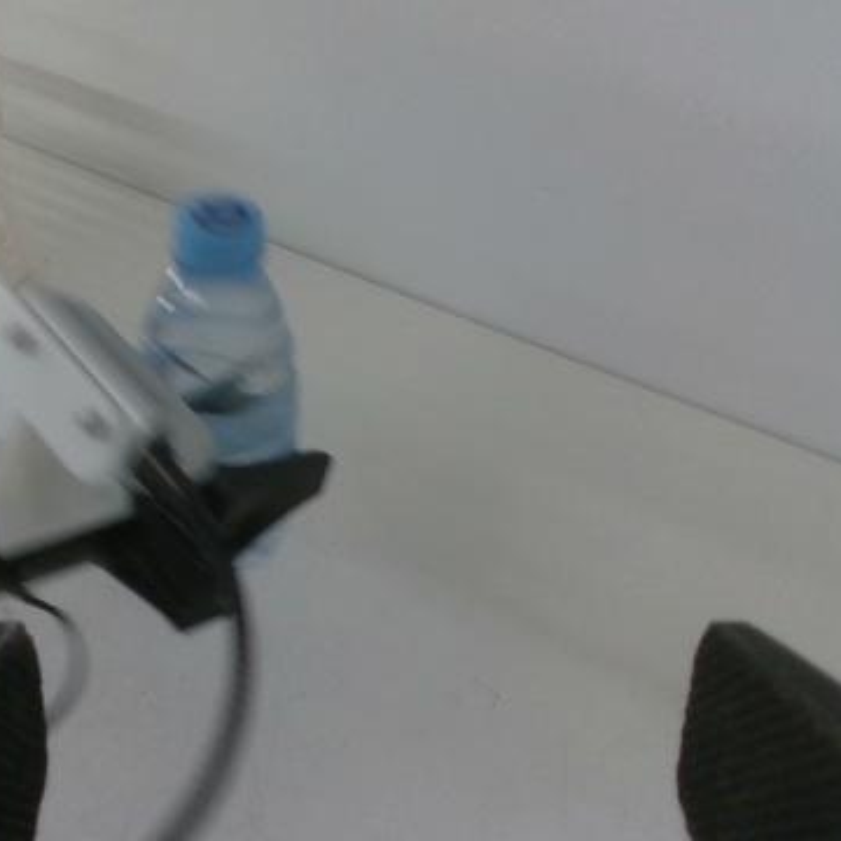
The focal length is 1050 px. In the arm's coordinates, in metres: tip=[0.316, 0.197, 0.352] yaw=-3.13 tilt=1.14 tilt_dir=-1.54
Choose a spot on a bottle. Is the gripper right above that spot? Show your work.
Bottle: pixel (220, 346)
Where the gripper would land: below the image
Gap right in the image ≈ -0.041 m
Gap up in the image ≈ 0.208 m
Image right, in the arm's axes = (cos(yaw), sin(yaw)) = (cos(-3.13), sin(-3.13)) = (-1.000, -0.012)
Image up, in the arm's axes = (-sin(yaw), cos(yaw)) = (0.012, -1.000)
Move = gap right × image right + gap up × image up = -0.041 × (-1.000, -0.012) + 0.208 × (0.012, -1.000) = (0.043, -0.208) m
Target = tip + move = (0.316, 0.197) + (0.043, -0.208) = (0.359, -0.011) m
Distance to move = √(0.043² + (-0.208)²) = 0.212 m
Lined up (within 0.02 m)? 0.212 ≥ 0.02, so no
